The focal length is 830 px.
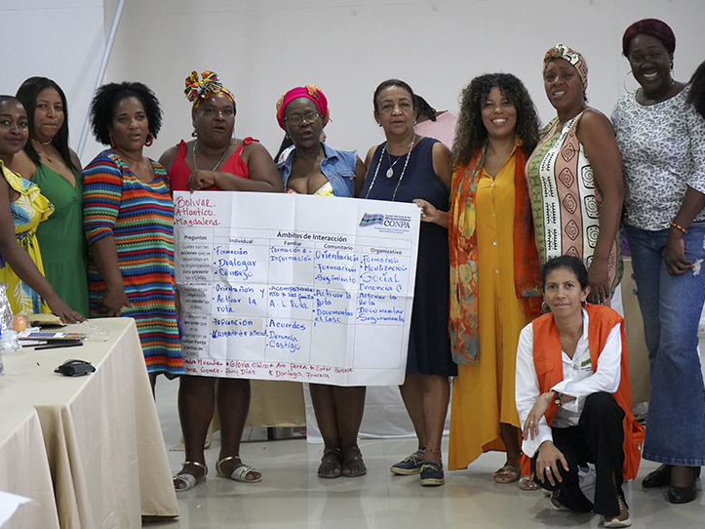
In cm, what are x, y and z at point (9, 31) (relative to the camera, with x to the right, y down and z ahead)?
(-228, -155, 559)

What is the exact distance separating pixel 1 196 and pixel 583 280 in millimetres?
2045

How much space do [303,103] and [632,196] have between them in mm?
1412

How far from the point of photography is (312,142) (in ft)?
11.7

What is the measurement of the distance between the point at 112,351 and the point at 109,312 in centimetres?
87

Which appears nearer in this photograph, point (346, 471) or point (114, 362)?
point (114, 362)

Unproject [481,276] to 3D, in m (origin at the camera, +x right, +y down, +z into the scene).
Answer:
(0.51, 0.05, 3.25)

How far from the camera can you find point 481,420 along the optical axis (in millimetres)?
3314

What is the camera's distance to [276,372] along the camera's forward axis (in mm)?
3433

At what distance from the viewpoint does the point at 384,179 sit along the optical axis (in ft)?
11.4

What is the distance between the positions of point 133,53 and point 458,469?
4.86 meters

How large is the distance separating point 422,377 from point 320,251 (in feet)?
2.26

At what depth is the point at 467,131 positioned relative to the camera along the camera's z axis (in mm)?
3344

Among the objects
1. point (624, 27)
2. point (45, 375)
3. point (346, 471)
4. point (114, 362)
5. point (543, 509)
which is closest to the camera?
point (45, 375)

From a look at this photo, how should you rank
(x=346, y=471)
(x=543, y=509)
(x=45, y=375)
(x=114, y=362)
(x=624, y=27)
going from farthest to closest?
1. (x=624, y=27)
2. (x=346, y=471)
3. (x=543, y=509)
4. (x=114, y=362)
5. (x=45, y=375)

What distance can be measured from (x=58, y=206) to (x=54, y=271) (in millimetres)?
248

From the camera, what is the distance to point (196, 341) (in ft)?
11.3

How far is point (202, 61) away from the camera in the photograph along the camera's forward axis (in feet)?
22.9

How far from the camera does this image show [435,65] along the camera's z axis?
6994 millimetres

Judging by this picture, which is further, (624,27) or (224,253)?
(624,27)

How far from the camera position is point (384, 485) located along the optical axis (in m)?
3.41

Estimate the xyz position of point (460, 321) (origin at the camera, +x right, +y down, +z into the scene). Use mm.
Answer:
(431, 227, 3279)

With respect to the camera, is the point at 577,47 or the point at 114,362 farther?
the point at 577,47
